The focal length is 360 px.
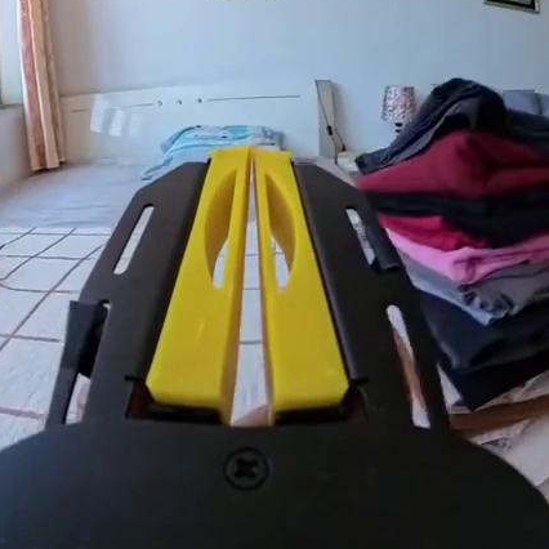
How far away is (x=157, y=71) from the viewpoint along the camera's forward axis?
1.995 metres

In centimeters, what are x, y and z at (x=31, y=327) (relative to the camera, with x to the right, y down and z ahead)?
(-49.0, 13.0, 64.1)

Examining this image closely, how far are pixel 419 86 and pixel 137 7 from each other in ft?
6.439

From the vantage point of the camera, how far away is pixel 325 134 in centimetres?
216.9

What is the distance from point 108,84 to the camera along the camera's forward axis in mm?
2006

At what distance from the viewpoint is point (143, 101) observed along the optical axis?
81.36 inches

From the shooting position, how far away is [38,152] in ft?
6.146

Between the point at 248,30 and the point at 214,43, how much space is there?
9.17 inches

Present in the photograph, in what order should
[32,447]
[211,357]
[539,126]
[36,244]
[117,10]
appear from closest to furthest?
[32,447] < [211,357] < [539,126] < [36,244] < [117,10]

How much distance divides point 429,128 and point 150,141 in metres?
2.208

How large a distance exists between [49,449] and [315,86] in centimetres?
237.0

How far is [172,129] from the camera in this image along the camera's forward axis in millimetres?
2148

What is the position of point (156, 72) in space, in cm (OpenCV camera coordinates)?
(-77.0, -128.1, 199.9)

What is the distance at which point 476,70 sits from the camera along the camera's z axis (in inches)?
78.76

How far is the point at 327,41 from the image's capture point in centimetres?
195.2

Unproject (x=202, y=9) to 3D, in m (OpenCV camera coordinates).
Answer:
(-0.448, -1.646, 1.827)

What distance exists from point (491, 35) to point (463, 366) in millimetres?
2662

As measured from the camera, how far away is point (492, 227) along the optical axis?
0.968 feet

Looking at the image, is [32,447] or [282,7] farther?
[282,7]

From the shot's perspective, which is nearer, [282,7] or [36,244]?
[36,244]

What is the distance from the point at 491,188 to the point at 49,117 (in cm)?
241.3

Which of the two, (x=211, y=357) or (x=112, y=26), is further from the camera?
(x=112, y=26)

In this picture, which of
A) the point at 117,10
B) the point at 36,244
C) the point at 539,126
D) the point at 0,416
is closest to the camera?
the point at 539,126
